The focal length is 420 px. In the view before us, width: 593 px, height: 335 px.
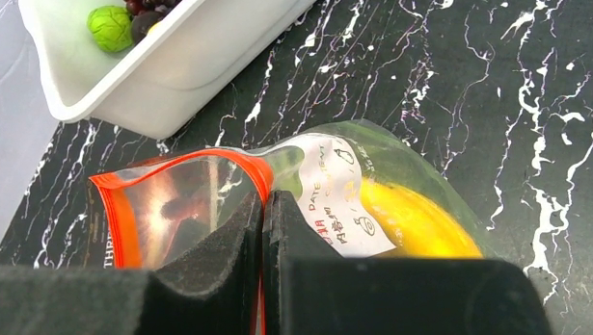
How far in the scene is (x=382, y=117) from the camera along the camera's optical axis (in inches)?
16.79

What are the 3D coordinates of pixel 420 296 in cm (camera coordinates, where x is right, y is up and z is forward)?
(1.0, -1.0, 3.3)

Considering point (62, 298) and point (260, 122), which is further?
point (260, 122)

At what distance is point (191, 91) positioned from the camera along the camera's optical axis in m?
0.50

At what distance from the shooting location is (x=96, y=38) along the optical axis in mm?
606

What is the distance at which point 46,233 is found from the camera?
611 millimetres

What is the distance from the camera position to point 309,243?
97mm

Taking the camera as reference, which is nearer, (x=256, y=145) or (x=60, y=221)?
(x=256, y=145)

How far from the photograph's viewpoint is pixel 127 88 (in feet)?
1.42

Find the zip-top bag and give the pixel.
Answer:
[334,180]

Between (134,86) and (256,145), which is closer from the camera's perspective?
(134,86)

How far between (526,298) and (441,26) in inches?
17.55

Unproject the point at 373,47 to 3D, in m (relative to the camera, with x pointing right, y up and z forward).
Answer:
(0.085, 0.132, 0.457)

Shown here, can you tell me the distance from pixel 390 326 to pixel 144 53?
422 millimetres

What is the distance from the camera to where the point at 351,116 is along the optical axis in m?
0.44

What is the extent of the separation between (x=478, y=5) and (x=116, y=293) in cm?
46.4

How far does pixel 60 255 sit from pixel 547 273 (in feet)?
1.92

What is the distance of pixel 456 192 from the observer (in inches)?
14.67
